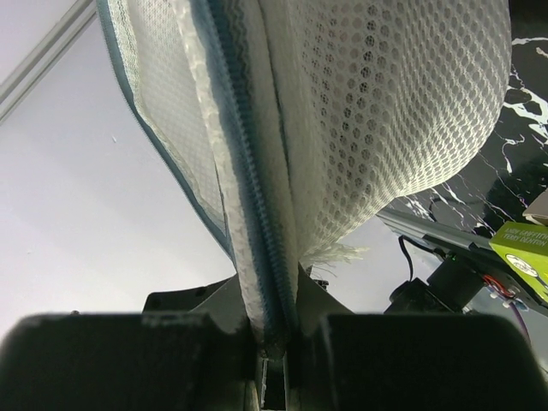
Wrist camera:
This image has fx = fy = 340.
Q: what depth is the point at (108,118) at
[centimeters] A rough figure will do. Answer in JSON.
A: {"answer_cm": 69}
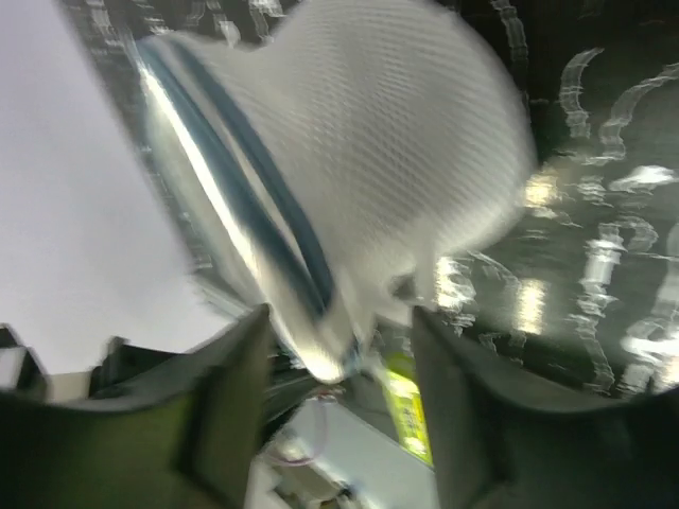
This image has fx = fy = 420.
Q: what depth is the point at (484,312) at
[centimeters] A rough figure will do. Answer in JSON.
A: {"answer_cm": 32}
